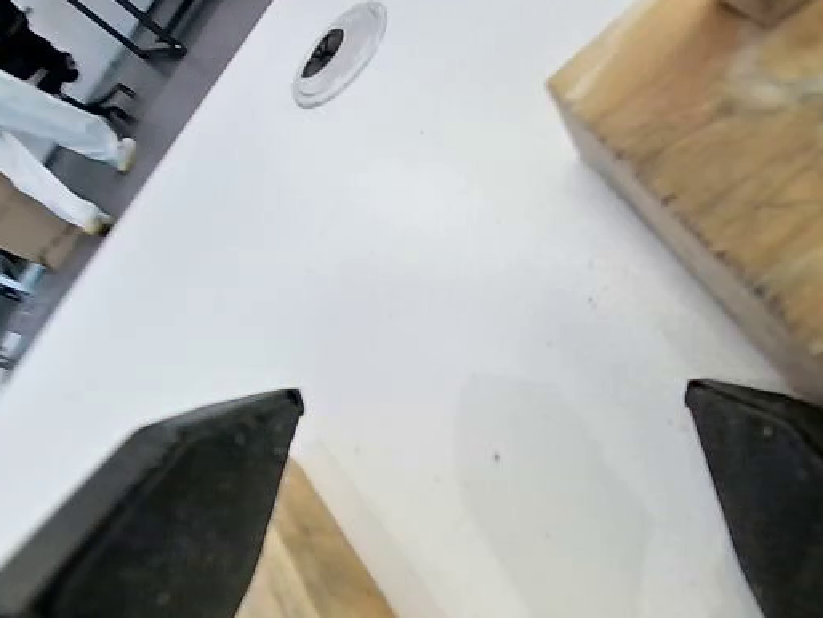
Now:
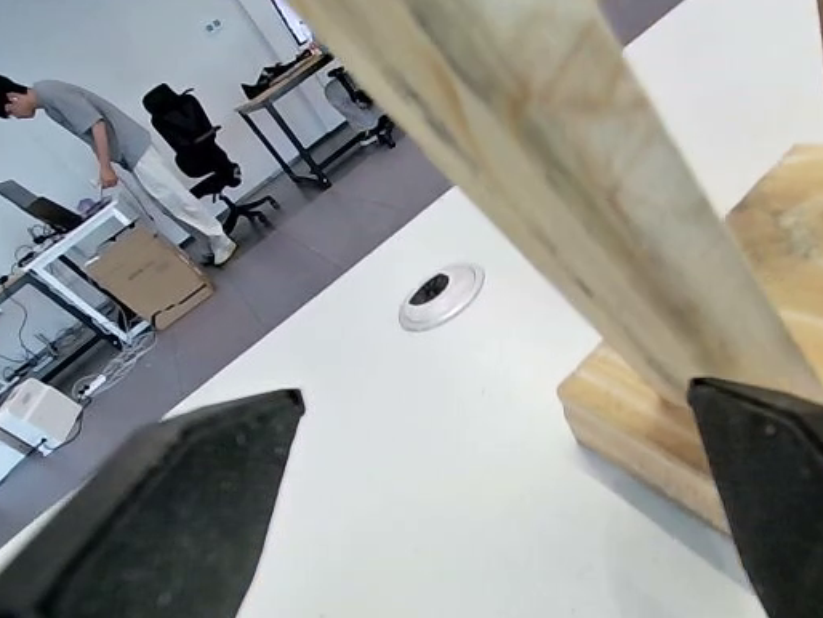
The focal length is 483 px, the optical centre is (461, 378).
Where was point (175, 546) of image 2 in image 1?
on the gripper
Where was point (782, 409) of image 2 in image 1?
on the gripper
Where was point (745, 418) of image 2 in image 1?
on the gripper
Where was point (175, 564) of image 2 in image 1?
on the gripper
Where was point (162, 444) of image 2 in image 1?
on the gripper
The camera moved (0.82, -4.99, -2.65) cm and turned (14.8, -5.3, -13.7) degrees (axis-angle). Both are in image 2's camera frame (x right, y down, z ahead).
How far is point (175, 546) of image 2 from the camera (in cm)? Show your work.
Same point in image 1: it moves with the camera, so can't triangulate
Depth by eye ≈ 6.1 cm
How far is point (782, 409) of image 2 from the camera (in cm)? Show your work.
Same point in image 1: it moves with the camera, so can't triangulate
Depth by eye ≈ 7.0 cm
